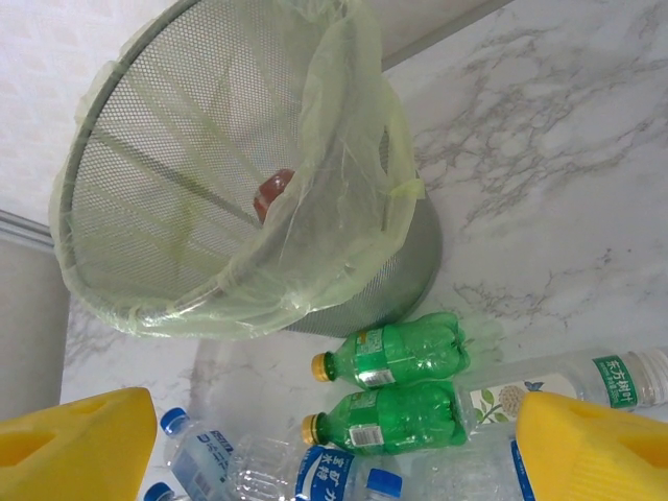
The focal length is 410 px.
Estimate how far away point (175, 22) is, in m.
0.335
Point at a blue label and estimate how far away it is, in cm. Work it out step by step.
Position in the image: (326, 467)
Opposite edges: (299, 469), (345, 482)
Apparent size = sqrt((345 - 299)^2 + (482 - 469)^2) = 48 px
Actual size ≈ 4.5 cm
Distance from the camera = focal length * actual size / apparent size = 410 * 4.5 / 48 = 38.4 cm
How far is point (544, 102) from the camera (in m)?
0.454
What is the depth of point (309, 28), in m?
0.293
